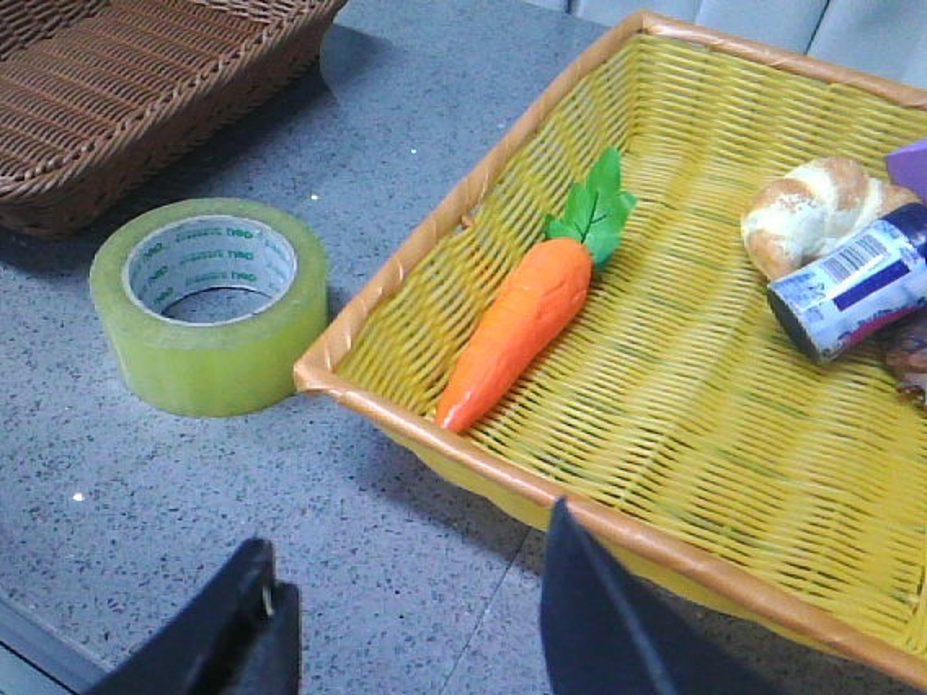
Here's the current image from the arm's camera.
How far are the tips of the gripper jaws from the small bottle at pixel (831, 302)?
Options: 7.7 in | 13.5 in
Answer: 13.5 in
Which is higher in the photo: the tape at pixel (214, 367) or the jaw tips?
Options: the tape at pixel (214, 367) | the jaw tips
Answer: the tape at pixel (214, 367)
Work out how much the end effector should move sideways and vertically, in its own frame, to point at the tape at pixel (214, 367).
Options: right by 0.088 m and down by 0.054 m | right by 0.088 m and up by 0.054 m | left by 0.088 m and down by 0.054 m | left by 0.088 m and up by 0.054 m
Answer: left by 0.088 m and down by 0.054 m
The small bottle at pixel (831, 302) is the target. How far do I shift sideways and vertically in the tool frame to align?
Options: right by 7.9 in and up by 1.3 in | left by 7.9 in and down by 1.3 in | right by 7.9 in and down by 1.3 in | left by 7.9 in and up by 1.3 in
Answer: right by 7.9 in and down by 1.3 in
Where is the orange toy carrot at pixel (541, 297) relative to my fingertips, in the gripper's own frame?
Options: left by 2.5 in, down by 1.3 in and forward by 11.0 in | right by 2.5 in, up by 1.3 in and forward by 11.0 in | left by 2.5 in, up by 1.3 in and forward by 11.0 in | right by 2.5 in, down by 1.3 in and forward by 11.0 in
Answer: right by 2.5 in, down by 1.3 in and forward by 11.0 in
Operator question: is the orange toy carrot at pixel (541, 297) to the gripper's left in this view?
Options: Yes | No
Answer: No
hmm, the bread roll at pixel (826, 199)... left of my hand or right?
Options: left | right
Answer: right
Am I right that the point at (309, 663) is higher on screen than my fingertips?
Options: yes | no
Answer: no
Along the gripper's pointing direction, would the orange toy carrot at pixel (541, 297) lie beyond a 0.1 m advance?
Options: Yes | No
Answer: Yes
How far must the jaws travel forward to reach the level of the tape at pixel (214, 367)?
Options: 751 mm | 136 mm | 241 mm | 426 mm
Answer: 241 mm
